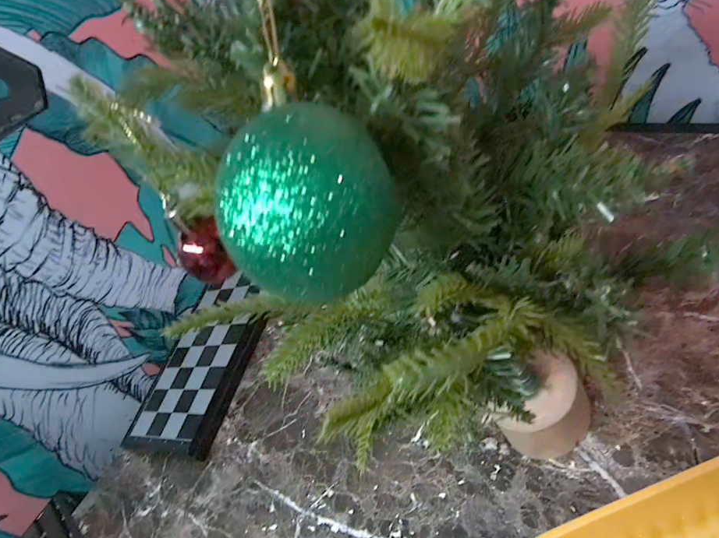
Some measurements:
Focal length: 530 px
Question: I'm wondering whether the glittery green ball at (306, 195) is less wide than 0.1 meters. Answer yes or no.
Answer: Yes

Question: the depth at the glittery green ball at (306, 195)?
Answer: Around 14.6 centimeters

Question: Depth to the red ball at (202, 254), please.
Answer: Around 21.9 centimeters

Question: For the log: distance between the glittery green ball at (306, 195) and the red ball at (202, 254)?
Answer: Around 9.3 centimeters

